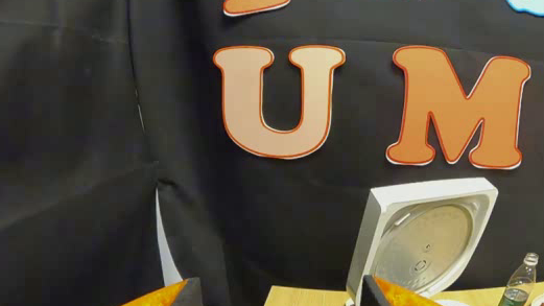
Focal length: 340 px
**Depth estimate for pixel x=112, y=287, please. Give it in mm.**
700 millimeters

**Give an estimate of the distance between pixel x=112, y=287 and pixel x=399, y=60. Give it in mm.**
935 millimeters

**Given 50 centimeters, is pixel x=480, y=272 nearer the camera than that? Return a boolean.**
False

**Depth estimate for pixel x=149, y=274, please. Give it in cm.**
88.0 centimeters

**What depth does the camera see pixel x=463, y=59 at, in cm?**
67.1 centimeters

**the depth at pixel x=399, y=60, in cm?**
70.6 centimeters

